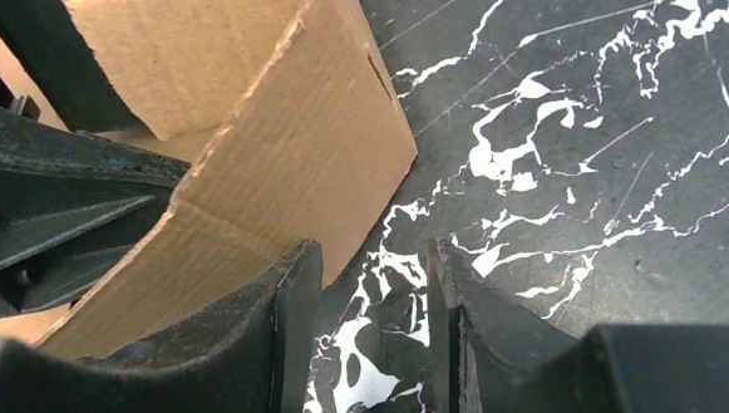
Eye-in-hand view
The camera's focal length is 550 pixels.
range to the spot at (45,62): 19 cm
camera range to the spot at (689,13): 17 cm
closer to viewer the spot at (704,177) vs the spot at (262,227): The spot at (262,227)
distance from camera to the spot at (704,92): 17 cm
